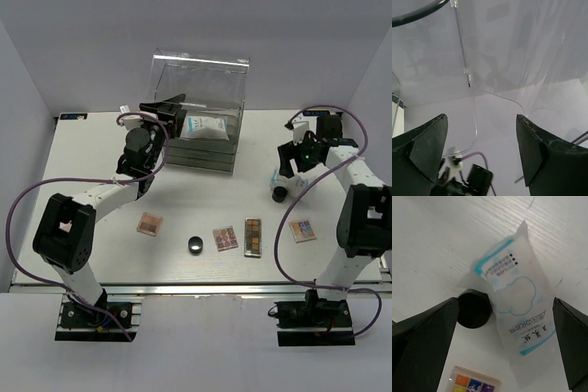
(1) Left or right: where is the black pot at (473, 307) relative to the jaws?
Solution: left
(2) How much distance separates the camera from the white packet at (517, 307), in inches? Round it. Number only.
Solution: 8
(3) depth from camera for the black pot at (473, 307)
Use inches. Round it. Number only.
Solution: 8
